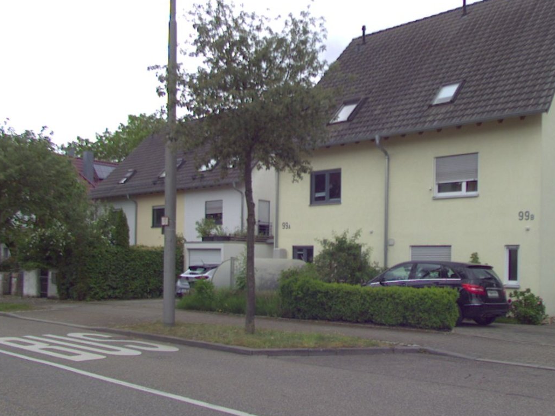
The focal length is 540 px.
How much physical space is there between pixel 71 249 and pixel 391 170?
1272 cm

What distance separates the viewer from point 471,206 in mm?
16194

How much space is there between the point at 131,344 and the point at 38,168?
32.1 ft

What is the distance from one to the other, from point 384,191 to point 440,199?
1.98m

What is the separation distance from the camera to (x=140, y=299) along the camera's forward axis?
23.2m

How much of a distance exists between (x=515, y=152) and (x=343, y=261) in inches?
226

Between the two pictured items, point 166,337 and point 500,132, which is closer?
point 166,337

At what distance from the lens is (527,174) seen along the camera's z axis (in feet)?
49.9

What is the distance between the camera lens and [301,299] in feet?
44.6

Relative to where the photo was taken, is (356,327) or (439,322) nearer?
(439,322)

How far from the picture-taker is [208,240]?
25.0m

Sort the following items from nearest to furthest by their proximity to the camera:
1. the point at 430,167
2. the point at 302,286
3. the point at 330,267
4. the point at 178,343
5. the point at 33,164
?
1. the point at 178,343
2. the point at 302,286
3. the point at 330,267
4. the point at 430,167
5. the point at 33,164

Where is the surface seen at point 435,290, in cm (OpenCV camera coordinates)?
(348, 177, 1181)

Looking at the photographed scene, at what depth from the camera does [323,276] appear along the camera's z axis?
1516 centimetres

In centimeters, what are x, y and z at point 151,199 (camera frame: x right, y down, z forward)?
(-767, -50, 3362)

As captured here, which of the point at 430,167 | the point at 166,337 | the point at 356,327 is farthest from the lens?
the point at 430,167

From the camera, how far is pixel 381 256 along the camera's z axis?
18.1m

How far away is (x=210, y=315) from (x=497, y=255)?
8.58 m

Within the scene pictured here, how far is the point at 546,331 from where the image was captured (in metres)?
13.2

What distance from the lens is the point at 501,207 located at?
51.2 feet

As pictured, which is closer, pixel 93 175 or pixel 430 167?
pixel 430 167

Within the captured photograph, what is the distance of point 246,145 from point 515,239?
348 inches

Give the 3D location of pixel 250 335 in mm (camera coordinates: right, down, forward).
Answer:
(-544, 2499, 10848)
